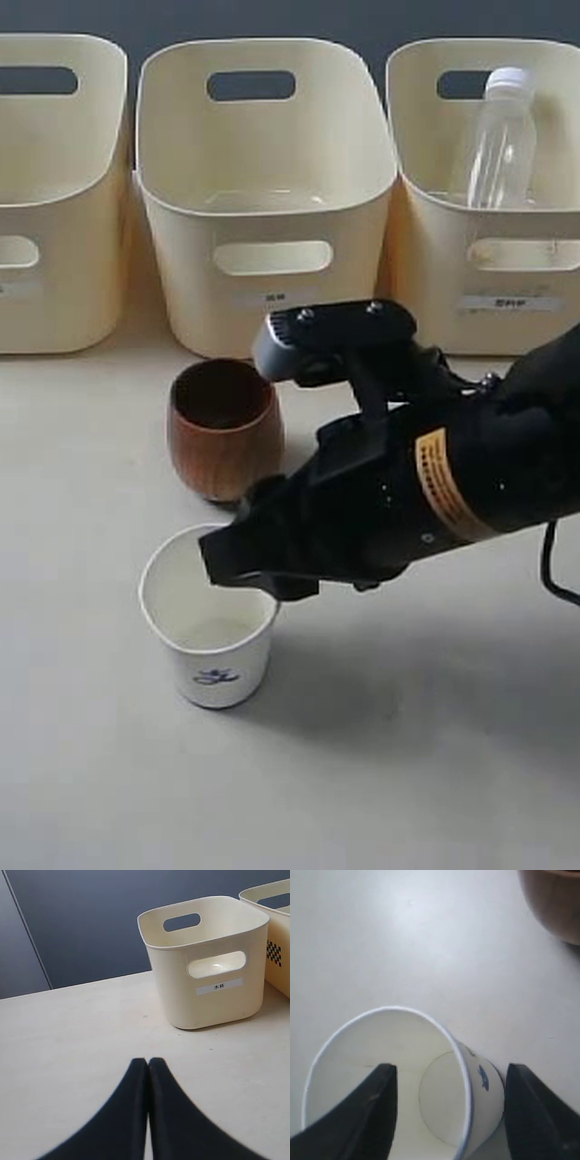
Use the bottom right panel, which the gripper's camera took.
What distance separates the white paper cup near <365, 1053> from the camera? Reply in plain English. Looks like 6.6 in.
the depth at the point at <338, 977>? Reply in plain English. Estimated at 10.7 in.
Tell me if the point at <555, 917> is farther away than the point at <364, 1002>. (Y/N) N.
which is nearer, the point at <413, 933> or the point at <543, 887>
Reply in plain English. Pretty sure it's the point at <543, 887>.
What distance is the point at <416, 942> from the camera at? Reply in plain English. It's 9.7 in away.
